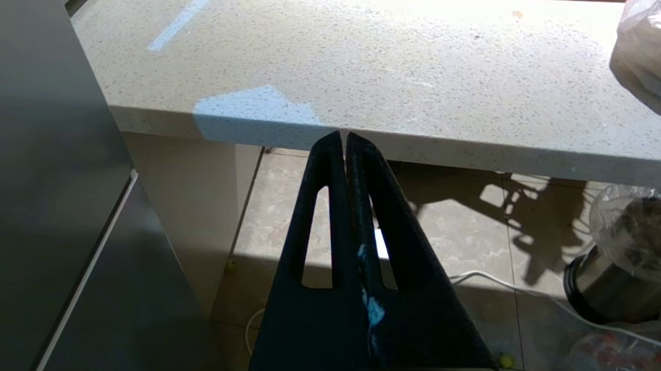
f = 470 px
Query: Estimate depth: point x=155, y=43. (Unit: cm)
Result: 49.4 cm.
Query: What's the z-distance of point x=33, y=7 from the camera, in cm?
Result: Roughly 29.7 cm.
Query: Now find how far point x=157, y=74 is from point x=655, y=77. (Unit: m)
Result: Around 0.462 m, point to point.
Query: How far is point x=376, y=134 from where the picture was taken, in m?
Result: That's 0.412 m.
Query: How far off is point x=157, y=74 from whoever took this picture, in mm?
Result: Maybe 459 mm.
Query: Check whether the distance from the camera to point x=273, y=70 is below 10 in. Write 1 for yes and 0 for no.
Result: 0
